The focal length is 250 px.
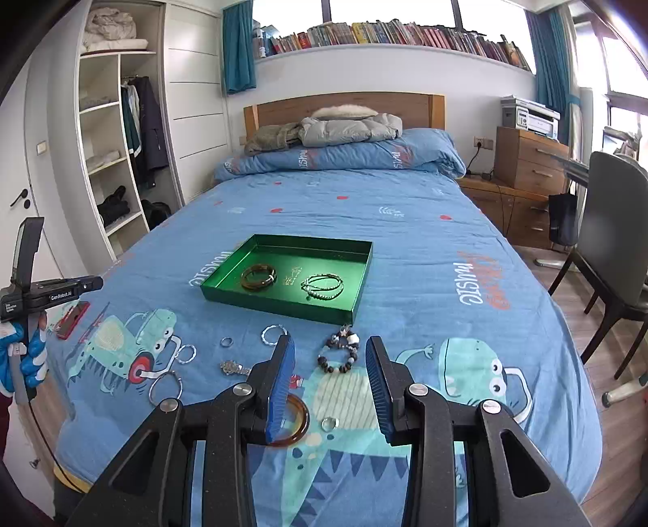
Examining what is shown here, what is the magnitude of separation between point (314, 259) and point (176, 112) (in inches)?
64.96

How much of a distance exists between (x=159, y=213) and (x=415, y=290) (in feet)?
5.871

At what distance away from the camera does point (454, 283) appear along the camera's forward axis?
0.450 metres

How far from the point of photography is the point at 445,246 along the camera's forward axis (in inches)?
22.52

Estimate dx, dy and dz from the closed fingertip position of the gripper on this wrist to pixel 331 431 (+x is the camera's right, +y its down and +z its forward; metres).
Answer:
(0.000, 0.145, 0.123)

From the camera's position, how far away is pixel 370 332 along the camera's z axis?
0.372 m

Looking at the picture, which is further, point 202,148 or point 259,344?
point 202,148

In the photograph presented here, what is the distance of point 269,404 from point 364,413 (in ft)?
0.796

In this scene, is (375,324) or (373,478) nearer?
(373,478)

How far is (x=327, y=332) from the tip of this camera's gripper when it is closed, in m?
0.252

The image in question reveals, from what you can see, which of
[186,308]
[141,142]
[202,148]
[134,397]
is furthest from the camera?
[202,148]

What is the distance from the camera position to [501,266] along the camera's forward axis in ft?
1.607

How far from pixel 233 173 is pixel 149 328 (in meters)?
1.331

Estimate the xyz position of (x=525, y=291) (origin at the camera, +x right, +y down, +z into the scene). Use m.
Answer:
(0.417, 0.031, 0.413)

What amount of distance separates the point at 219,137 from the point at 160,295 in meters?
1.852

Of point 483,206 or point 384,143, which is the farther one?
point 483,206

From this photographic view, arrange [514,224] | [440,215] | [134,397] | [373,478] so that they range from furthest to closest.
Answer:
[514,224], [440,215], [134,397], [373,478]

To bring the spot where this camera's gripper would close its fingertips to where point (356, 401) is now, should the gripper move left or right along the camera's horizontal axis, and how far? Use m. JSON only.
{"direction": "right", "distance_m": 0.031}

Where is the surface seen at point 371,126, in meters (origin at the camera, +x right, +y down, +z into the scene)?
(0.245, -0.880, 1.261)

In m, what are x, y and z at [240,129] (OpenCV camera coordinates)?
(-0.786, -1.296, 1.820)

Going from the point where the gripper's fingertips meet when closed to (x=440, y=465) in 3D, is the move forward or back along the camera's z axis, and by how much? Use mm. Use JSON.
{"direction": "back", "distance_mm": 89}

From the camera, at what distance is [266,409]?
6.8cm

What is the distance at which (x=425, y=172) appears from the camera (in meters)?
1.270

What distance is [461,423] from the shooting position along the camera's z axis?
0.184 feet

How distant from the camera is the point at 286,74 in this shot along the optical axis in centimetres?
148.6

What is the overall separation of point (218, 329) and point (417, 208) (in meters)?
0.717

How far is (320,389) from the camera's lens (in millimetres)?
302
